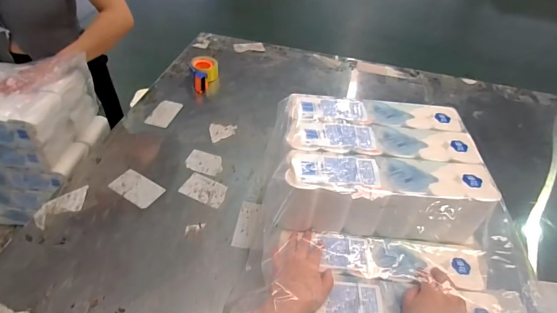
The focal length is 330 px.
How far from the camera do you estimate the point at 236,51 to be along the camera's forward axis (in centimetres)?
137.2

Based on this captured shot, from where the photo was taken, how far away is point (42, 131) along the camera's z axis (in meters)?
0.82

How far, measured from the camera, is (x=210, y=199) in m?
0.84

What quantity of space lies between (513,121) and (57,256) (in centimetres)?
139.0

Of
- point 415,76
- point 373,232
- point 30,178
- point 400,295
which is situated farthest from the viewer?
point 415,76

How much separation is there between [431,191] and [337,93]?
70.7 cm

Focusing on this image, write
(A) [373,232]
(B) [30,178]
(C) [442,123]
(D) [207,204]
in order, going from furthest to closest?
1. (B) [30,178]
2. (D) [207,204]
3. (C) [442,123]
4. (A) [373,232]

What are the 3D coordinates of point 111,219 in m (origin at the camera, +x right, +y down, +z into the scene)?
(-0.393, 0.148, 0.775)

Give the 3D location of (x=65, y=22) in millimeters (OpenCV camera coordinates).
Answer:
(-626, -393, 967)

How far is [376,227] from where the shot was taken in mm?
625

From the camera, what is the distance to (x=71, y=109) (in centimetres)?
92.7

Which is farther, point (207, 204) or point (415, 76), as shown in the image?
point (415, 76)

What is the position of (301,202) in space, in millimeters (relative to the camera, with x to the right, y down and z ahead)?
(40, 79, 568)

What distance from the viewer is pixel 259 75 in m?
1.27

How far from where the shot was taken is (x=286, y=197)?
547mm

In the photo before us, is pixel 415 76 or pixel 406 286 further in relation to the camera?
pixel 415 76

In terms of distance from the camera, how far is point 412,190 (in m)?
0.56

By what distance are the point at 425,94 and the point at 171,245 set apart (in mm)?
1051

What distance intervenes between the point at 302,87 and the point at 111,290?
0.87 metres

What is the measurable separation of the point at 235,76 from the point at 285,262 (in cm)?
86.9

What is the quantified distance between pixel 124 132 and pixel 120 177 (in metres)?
0.18

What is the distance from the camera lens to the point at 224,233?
0.77 meters

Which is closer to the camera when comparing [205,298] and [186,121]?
[205,298]
